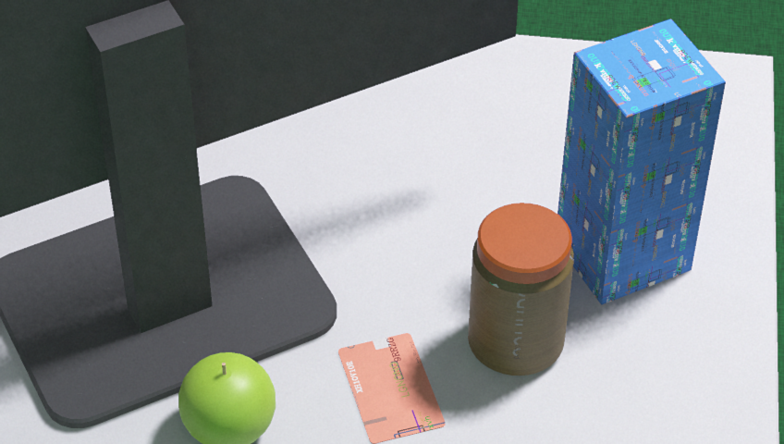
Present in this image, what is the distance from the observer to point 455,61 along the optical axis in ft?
5.166

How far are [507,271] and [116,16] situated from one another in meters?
0.305

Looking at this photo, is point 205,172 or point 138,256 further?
point 205,172

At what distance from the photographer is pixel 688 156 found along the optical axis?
4.338 ft

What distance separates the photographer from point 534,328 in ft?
4.312

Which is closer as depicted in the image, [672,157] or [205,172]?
[672,157]

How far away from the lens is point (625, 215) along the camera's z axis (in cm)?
133.7

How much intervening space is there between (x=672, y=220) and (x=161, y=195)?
36.2 cm

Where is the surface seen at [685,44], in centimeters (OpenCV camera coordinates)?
(19.8, -11.9, 130.6)

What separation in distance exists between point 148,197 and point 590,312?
337 mm

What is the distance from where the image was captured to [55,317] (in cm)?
137.9

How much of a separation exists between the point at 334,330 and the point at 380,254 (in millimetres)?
79

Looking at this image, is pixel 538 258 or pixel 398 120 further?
pixel 398 120

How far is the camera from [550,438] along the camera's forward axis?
1322 millimetres

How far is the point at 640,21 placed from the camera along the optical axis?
2.891 meters

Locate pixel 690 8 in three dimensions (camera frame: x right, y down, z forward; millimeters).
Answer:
(449, -321, 2911)

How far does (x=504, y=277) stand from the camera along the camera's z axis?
128.2 centimetres
